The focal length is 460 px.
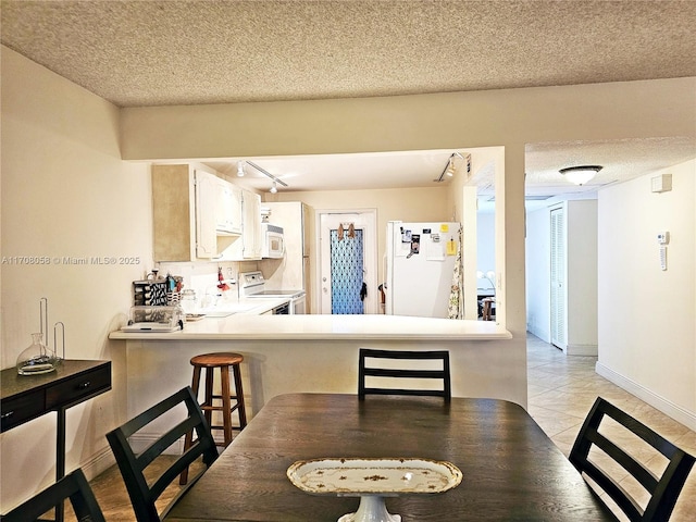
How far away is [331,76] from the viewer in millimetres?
2566

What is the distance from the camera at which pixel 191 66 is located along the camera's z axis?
242 centimetres

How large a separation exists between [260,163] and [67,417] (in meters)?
2.75

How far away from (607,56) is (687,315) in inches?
88.6

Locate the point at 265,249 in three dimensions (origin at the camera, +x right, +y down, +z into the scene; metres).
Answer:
(-0.93, -0.13, 5.21)

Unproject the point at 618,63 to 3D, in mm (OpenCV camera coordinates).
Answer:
(1430, -1045, 2424)

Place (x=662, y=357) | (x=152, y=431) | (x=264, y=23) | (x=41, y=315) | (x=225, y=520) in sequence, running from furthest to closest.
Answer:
(x=662, y=357) → (x=152, y=431) → (x=41, y=315) → (x=264, y=23) → (x=225, y=520)

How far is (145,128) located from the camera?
3053 mm

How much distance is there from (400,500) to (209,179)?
10.3 feet

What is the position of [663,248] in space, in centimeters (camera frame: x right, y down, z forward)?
(258, -10, 374)

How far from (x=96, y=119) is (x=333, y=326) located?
2.00 metres

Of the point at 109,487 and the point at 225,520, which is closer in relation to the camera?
the point at 225,520

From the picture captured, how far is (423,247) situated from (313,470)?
11.3 ft

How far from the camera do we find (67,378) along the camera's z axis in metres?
2.14

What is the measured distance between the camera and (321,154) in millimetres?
2941

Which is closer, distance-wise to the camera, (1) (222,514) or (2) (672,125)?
(1) (222,514)

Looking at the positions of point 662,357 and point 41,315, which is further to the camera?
point 662,357

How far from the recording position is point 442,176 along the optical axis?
5.43 m

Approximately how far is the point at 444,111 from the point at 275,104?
42.2 inches

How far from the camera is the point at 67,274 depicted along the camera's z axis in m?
2.58

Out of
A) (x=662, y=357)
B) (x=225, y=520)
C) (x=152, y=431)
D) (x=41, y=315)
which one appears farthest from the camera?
(x=662, y=357)

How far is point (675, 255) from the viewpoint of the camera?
3.62 meters

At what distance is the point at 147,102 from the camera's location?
298 centimetres
